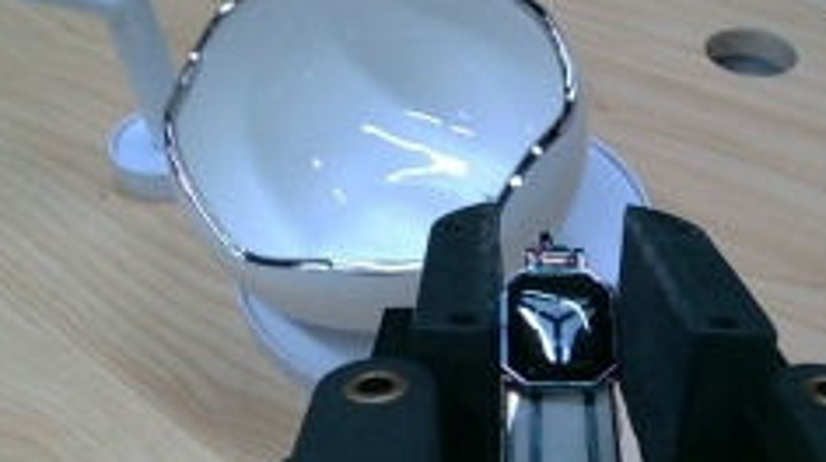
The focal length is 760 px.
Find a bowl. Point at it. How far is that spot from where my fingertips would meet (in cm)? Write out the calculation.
Where the fingertips would meet: pixel (559, 289), depth ≈ 11.2 cm
Bowl: pixel (372, 110), depth ≈ 29.9 cm
Ahead = object depth - fingertip depth = 29.9 - 11.2 = 18.7 cm
Right of the fingertips ≈ -5.8 cm
Down from the fingertips ≈ -5.9 cm
Total distance = √(ahead² + right² + down²) = √(18.7² + (-5.8)² + (-5.9)²) = 20.4 cm
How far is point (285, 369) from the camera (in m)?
0.268
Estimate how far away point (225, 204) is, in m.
0.268
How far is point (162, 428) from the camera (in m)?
0.260
